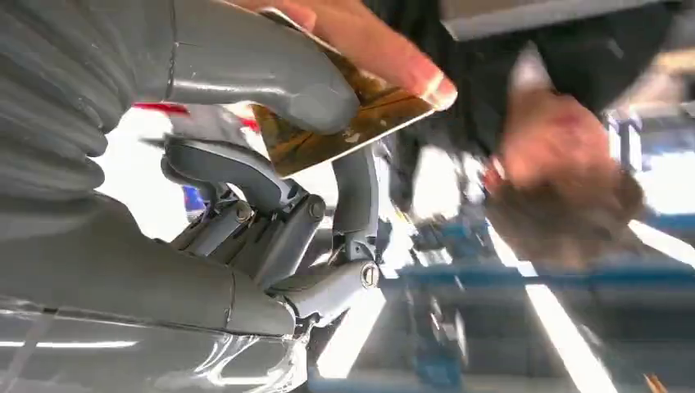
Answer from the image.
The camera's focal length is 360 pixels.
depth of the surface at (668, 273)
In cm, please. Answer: The camera is 333.2 centimetres from the surface at (668, 273).
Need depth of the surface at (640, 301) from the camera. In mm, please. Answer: I'd estimate 3109 millimetres.
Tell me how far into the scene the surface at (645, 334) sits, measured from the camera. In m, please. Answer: About 2.751 metres.
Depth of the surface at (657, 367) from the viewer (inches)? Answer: Around 97.1 inches.
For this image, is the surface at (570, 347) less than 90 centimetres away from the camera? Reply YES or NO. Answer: NO
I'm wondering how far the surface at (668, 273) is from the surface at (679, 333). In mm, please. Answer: Roughly 870 millimetres.
